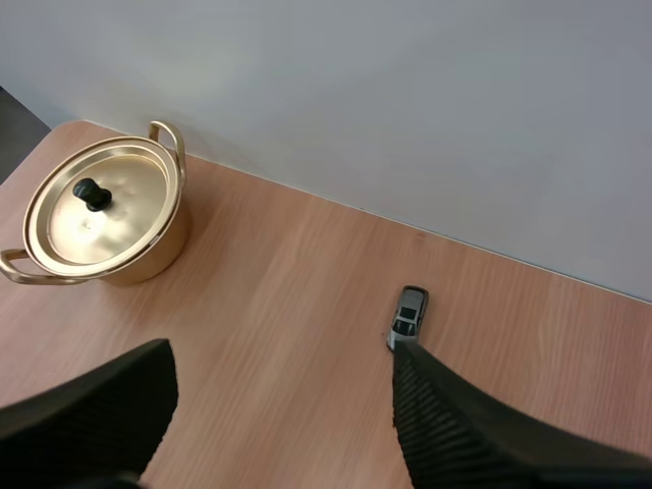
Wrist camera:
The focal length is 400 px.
In this image, the depth of the pot near (97, 209) is roughly 39.5cm.
The distance from the camera to the car near (409, 316) is 36.1cm.
Pixel (614, 48) is at a depth of 18.2cm.
